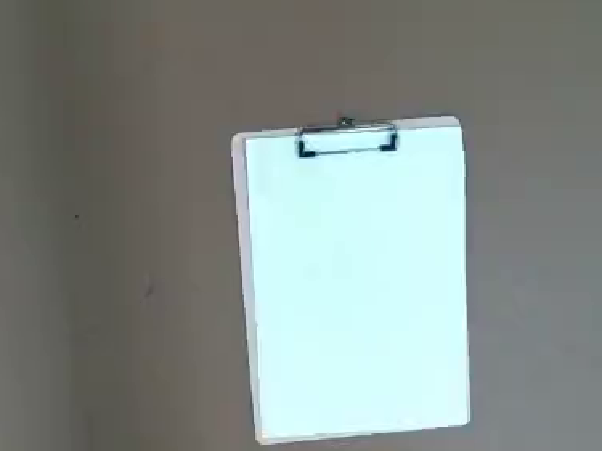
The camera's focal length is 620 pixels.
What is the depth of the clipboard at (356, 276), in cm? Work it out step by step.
True size ≈ 31.4 cm
Edges: (345, 119), (369, 434)
Apparent size = sqrt((369 - 345)^2 + (434 - 119)^2) = 316 px
Distance = focal length * true size / apparent size = 620 * 31.4 / 316 = 61.6 cm
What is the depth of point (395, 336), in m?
0.621
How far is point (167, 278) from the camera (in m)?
0.609
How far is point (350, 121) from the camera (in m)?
0.595
